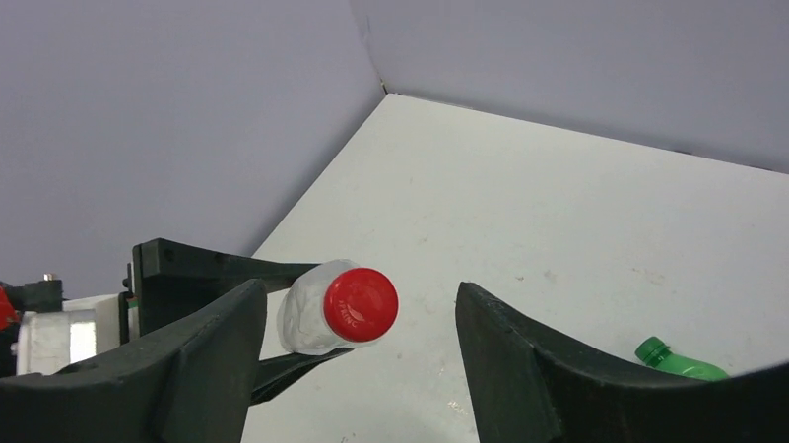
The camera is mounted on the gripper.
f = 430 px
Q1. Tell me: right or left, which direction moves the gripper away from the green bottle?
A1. Left.

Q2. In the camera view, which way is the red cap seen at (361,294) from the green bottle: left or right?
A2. Left.

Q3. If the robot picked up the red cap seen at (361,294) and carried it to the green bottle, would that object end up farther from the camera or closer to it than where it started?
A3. Farther.

